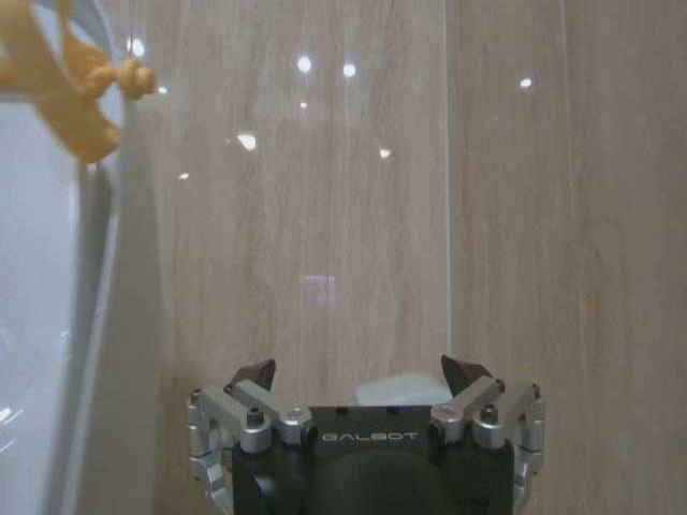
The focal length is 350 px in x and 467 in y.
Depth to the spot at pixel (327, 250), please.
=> around 47.4 cm
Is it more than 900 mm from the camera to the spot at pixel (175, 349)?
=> no
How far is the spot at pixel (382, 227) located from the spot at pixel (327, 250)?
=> around 8.1 cm
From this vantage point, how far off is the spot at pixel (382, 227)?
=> around 48.7 cm
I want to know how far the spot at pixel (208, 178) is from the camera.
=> around 47.4 cm
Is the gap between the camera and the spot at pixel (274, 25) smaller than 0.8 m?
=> yes
